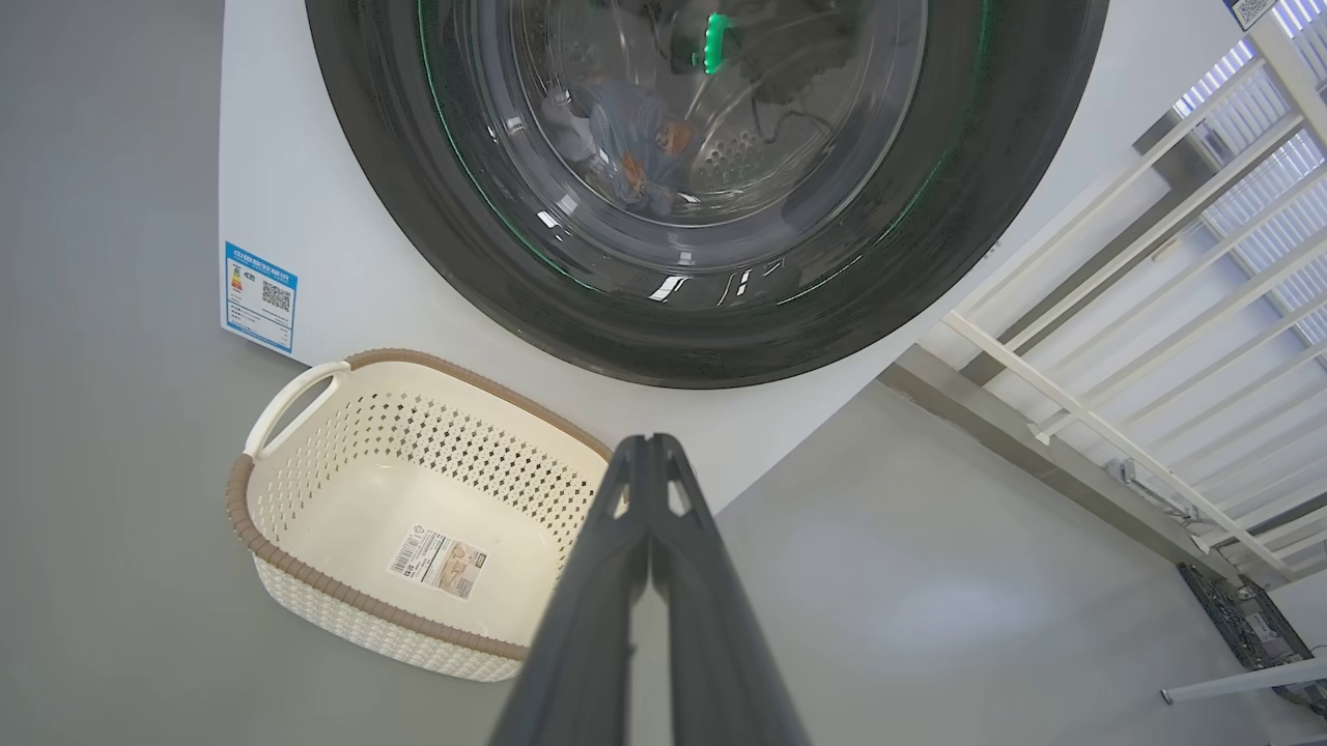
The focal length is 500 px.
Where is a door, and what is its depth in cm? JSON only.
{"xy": [499, 250], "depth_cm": 36.9}
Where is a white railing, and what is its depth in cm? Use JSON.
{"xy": [1139, 310], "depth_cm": 119.9}
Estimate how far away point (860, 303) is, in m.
0.37
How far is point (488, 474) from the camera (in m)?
0.52
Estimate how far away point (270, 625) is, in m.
0.36
